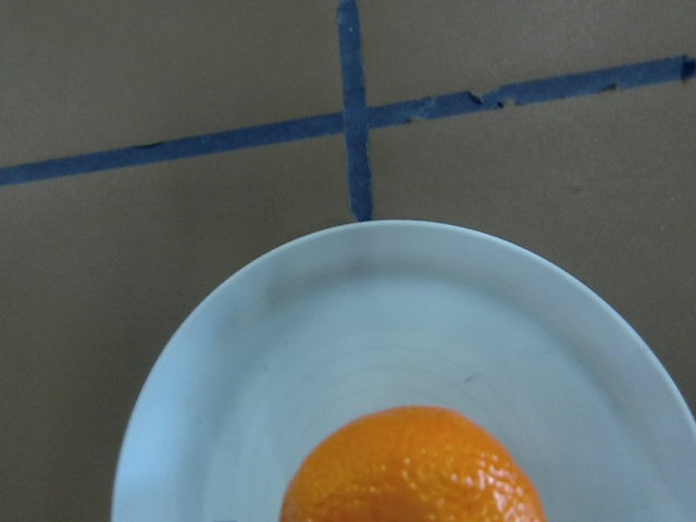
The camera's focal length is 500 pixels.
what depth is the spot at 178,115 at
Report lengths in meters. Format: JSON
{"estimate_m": 0.234}
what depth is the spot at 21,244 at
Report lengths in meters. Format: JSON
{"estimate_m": 0.237}
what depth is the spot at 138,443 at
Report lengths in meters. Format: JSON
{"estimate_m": 0.183}
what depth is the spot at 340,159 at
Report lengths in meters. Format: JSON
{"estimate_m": 0.211}
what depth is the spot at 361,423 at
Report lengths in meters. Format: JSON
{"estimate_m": 0.149}
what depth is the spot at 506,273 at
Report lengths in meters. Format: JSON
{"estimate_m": 0.171}
